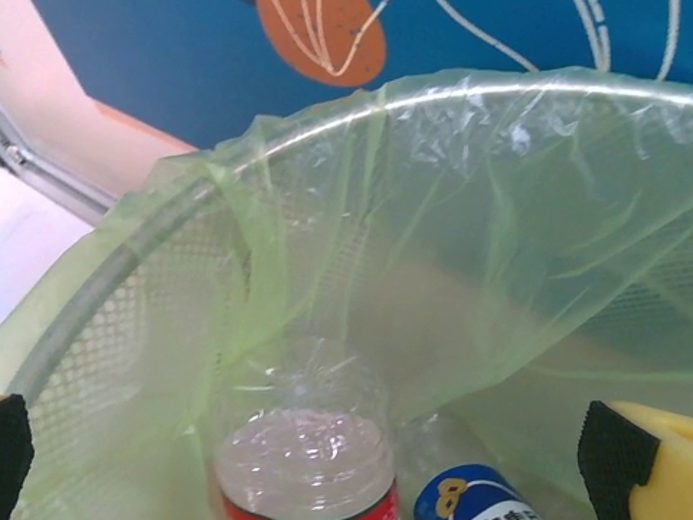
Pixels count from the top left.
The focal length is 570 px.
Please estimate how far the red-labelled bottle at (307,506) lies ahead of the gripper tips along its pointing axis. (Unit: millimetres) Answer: 52 millimetres.
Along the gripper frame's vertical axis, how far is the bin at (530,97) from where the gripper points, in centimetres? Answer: 3.3 centimetres up.
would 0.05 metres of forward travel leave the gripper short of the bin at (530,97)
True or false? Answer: True.
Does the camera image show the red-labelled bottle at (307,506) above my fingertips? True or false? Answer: False.
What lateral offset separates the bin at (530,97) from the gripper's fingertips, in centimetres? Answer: 6.4 centimetres right.
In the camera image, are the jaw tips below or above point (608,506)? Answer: Above.
